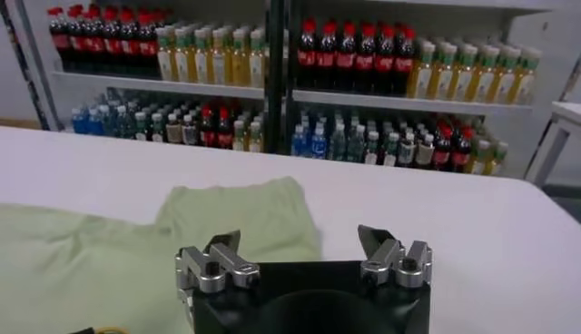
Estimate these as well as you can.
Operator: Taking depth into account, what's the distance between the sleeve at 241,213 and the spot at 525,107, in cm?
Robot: around 118.9 centimetres
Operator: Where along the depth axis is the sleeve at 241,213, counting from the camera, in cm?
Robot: around 36.5 centimetres
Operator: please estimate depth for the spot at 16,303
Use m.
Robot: around 0.247 metres
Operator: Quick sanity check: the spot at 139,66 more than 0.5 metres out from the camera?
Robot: yes
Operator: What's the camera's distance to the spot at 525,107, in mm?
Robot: around 1084 millimetres
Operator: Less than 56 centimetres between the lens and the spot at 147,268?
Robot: yes
